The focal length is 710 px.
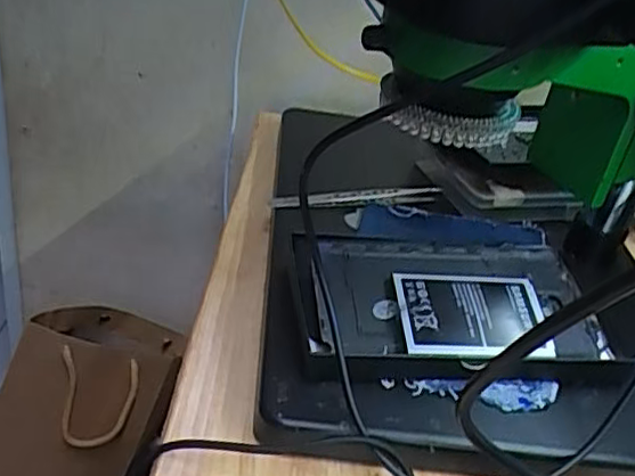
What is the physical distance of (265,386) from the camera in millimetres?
349

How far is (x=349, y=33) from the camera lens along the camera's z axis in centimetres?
53.1

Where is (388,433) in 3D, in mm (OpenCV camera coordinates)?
(33, 90, 328)

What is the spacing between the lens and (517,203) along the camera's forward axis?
49.7 centimetres

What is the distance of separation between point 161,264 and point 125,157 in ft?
0.477

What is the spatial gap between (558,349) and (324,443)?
0.130 metres

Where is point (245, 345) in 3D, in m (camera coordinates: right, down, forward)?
(-0.040, 0.059, 0.388)

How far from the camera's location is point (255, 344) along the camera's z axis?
389 mm

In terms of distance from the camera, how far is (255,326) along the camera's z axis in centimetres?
40.0

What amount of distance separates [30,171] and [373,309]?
27.19 inches

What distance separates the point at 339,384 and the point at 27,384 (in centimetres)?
57.3

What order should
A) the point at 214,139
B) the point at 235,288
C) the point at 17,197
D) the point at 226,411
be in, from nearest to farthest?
1. the point at 226,411
2. the point at 235,288
3. the point at 214,139
4. the point at 17,197

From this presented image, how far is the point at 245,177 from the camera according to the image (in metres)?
0.561

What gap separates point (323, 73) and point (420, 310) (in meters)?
0.294

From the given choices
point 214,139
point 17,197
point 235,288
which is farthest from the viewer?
point 17,197

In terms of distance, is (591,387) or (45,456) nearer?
(591,387)

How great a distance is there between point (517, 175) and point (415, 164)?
100 mm

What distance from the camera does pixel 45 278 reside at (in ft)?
3.020

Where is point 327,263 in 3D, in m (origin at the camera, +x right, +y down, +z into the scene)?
(0.005, 0.014, 0.381)

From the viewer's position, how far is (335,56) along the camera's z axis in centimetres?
58.4

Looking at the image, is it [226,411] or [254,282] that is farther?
[254,282]

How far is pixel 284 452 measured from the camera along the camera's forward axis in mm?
331

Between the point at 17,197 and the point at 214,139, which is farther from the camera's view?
the point at 17,197
